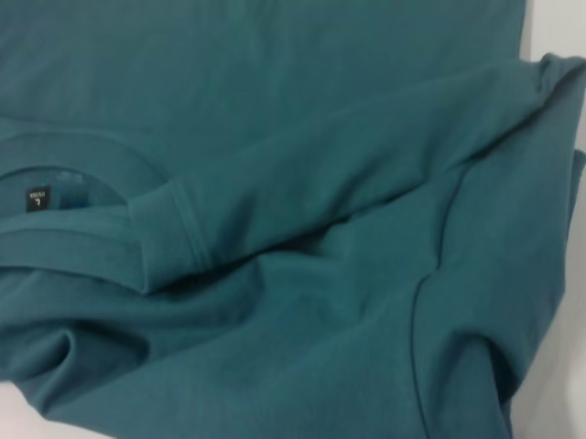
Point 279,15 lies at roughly 33.6 centimetres from the camera.
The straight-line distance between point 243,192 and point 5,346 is 12.4 centimetres.
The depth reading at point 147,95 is 33.2 centimetres.
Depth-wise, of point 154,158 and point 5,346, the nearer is point 5,346.
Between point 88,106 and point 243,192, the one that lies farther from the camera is point 88,106.
